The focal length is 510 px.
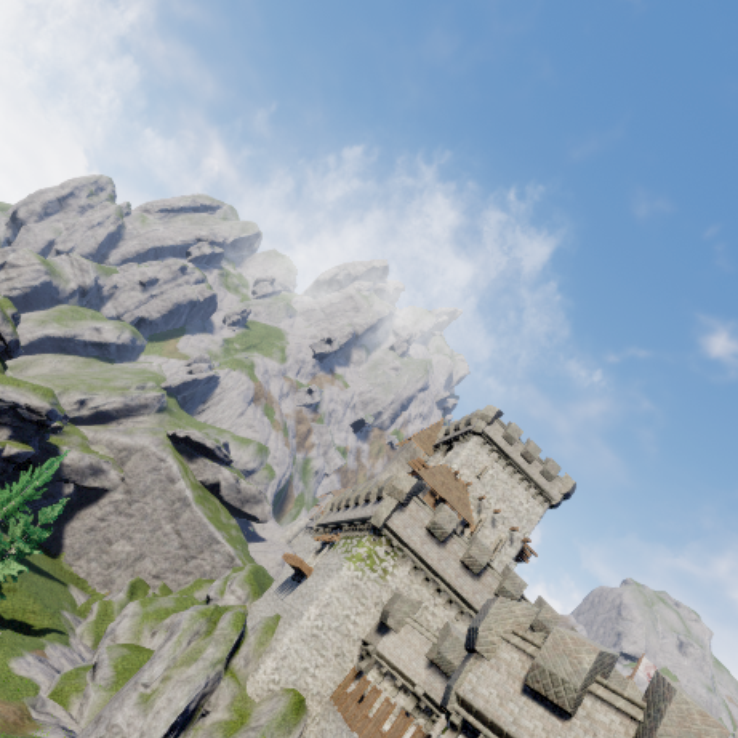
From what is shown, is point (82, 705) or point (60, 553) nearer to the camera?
point (82, 705)

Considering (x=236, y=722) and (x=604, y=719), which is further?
(x=236, y=722)

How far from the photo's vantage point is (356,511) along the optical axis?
3810 centimetres

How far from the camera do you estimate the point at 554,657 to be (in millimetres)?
13769

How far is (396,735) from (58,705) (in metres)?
21.7

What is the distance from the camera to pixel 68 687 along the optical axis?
96.9 feet

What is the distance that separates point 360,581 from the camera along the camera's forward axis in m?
30.1

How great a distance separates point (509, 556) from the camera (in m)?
46.2

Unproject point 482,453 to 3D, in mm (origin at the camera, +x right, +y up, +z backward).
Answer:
(10749, -8360, -48704)

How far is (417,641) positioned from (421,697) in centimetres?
264

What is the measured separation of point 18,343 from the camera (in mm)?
58769

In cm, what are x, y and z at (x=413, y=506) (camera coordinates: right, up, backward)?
(282, -894, -3219)

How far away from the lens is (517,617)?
51.5 feet

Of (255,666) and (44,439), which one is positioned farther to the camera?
(44,439)

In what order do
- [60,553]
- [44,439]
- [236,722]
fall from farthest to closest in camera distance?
[60,553]
[44,439]
[236,722]

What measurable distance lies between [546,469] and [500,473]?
4.51 meters

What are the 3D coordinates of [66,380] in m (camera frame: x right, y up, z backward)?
(-44.34, -2.02, -73.38)

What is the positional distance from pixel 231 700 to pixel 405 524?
13.7 metres

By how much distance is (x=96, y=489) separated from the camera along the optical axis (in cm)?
6291

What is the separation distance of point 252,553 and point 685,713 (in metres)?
67.6

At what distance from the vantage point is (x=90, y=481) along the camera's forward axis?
62.1m

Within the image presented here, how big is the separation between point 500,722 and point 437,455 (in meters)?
42.0

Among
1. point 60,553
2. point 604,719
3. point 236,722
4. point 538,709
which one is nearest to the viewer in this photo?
point 604,719
